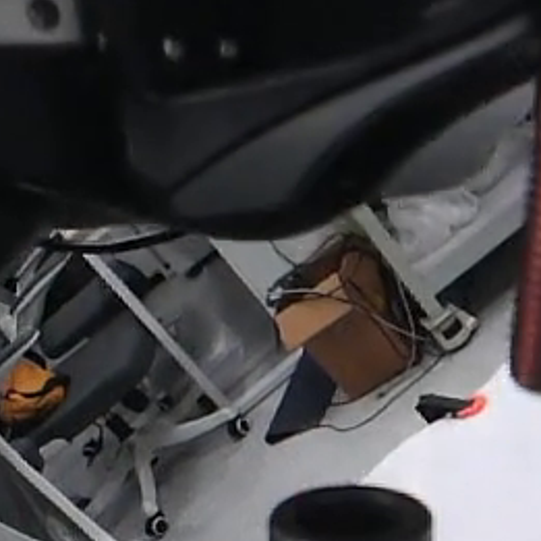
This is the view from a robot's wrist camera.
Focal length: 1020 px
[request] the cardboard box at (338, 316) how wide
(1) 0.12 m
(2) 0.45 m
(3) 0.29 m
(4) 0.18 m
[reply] (3) 0.29 m
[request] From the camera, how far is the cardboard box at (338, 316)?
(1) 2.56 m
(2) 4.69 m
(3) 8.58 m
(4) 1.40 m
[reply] (1) 2.56 m
